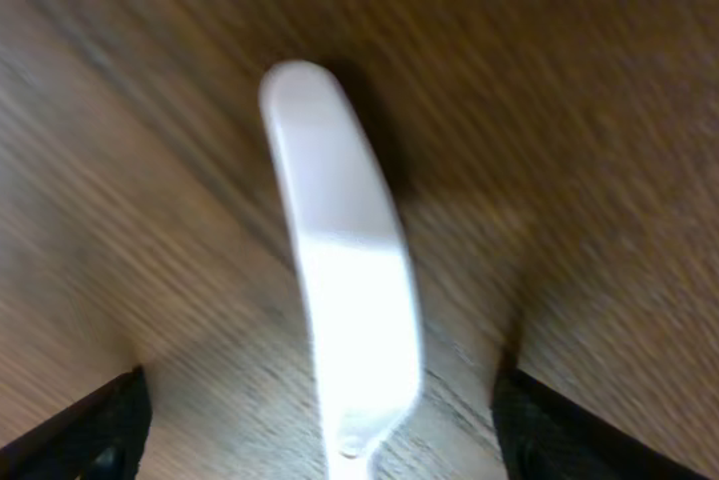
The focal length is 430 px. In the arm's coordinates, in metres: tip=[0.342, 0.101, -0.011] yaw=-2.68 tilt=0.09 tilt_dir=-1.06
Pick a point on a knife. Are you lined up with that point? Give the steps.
Knife: at (344, 280)
Where the gripper would land: (321, 394)
Gap right in the picture ≈ 0.004 m
Gap up in the picture ≈ 0.028 m
Picture right, in the arm's axes = (cos(yaw), sin(yaw)) = (cos(-2.68), sin(-2.68)) = (-0.895, -0.445)
Picture up, in the arm's axes = (-sin(yaw), cos(yaw)) = (0.445, -0.895)
Move = gap right × picture right + gap up × picture up = 0.004 × (-0.895, -0.445) + 0.028 × (0.445, -0.895) = (0.009, -0.027) m
New position = tip + move = (0.342, 0.101) + (0.009, -0.027) = (0.351, 0.074) m
Length of the move = √(0.009² + (-0.027)²) = 0.028 m
Lined up (within 0.02 m)? 0.028 ≥ 0.02, so no
